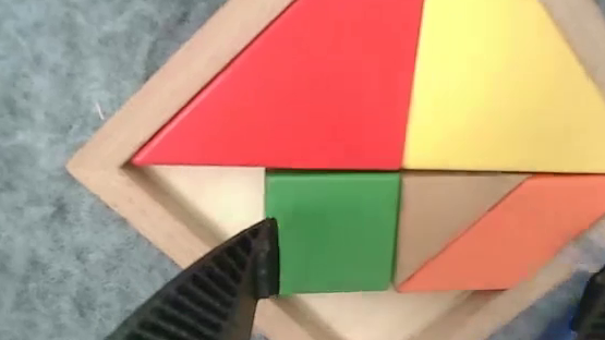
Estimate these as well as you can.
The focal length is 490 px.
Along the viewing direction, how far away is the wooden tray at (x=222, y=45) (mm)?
119 mm.
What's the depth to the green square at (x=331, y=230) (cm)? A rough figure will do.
14 cm.
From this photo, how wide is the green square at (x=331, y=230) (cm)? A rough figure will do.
3 cm.
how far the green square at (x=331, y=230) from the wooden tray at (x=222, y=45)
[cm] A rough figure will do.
6 cm.
